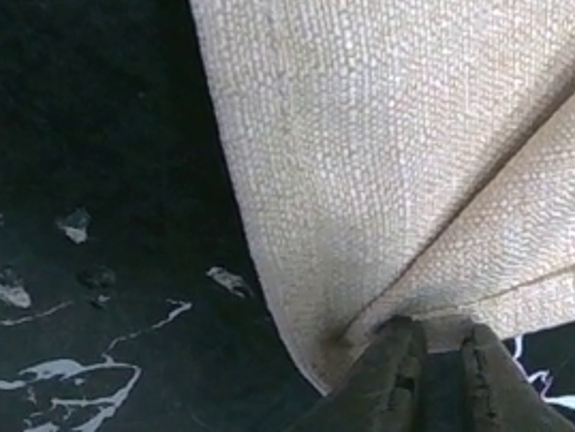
Q1. Where along the depth axis is the spot at pixel (x=137, y=426), counting from the camera?
A) 34 centimeters B) 50 centimeters C) 15 centimeters D) 22 centimeters
A1. C)

Q2. Which sits closer to the camera, the spot at pixel (x=167, y=93) or the spot at pixel (x=201, y=343), in this frame?
A) the spot at pixel (x=201, y=343) B) the spot at pixel (x=167, y=93)
A2. B)

Q3. How far into the scene is the spot at pixel (x=249, y=37), counting from the camera?
A) 21 centimeters B) 11 centimeters C) 42 centimeters D) 82 centimeters
A3. B)

